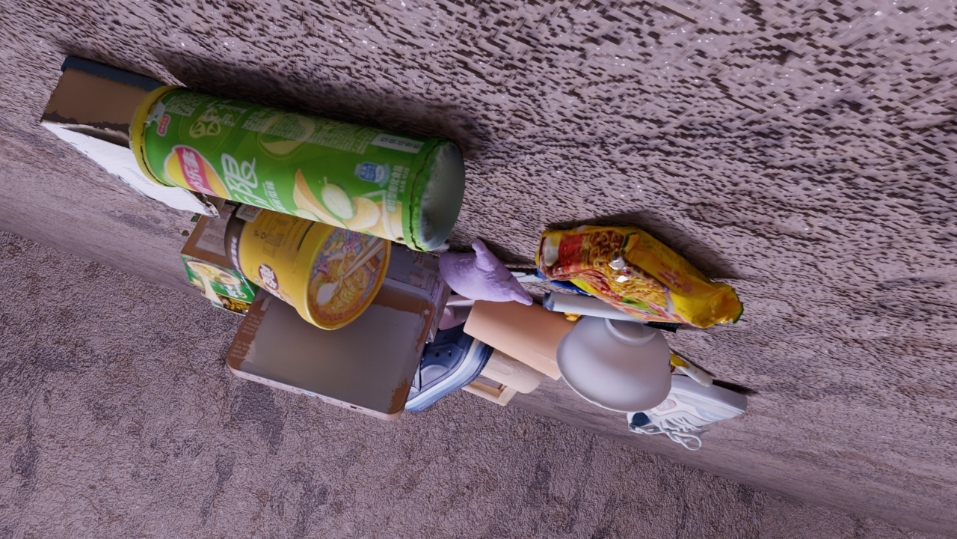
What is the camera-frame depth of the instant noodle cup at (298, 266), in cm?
63.9
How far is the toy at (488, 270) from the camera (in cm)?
66.9
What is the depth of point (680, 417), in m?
0.95
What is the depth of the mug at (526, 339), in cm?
79.3
